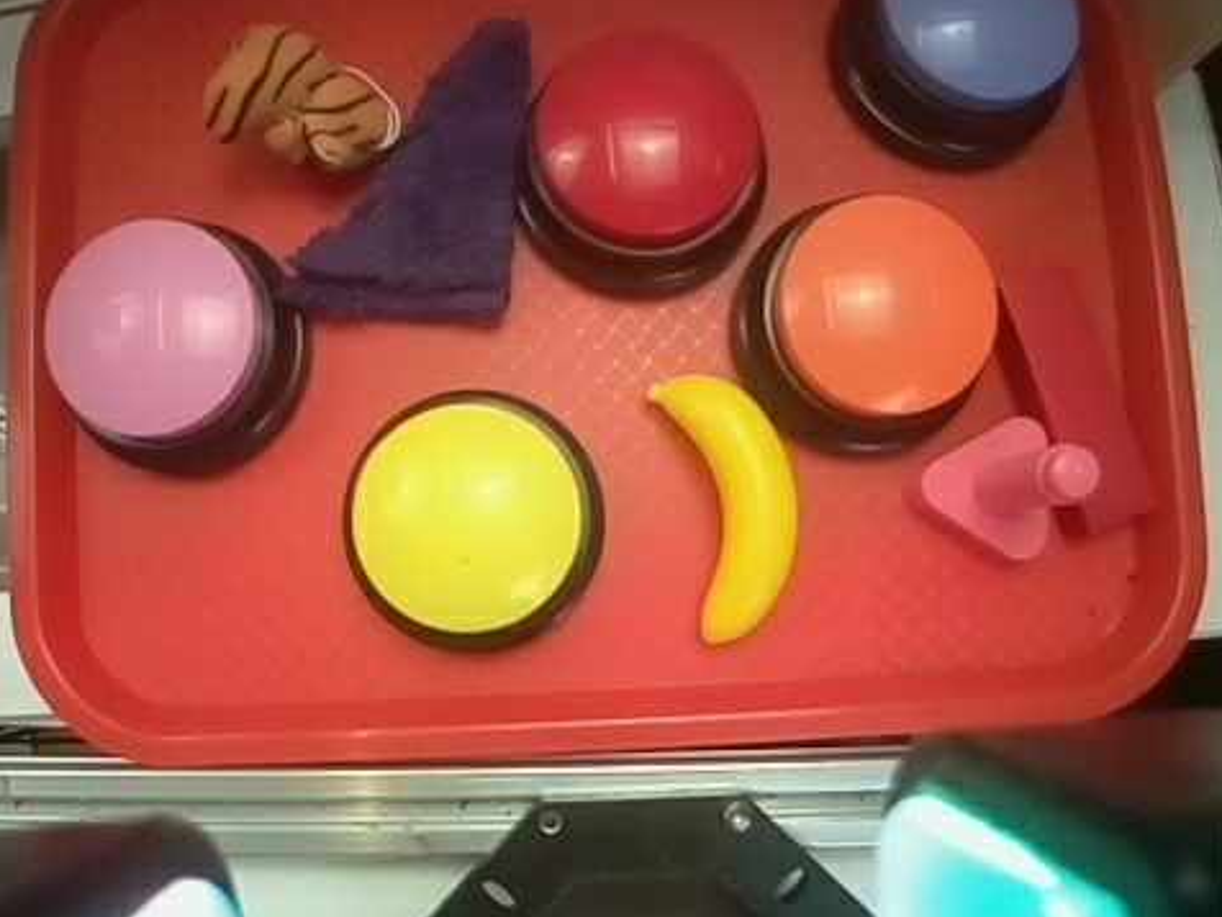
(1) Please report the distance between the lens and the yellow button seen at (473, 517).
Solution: 26 cm
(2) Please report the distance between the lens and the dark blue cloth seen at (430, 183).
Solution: 28 cm
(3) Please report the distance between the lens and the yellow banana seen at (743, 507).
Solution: 28 cm
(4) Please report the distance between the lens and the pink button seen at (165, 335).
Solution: 26 cm
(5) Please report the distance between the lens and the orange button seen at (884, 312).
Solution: 26 cm
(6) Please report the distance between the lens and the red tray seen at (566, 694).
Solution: 29 cm
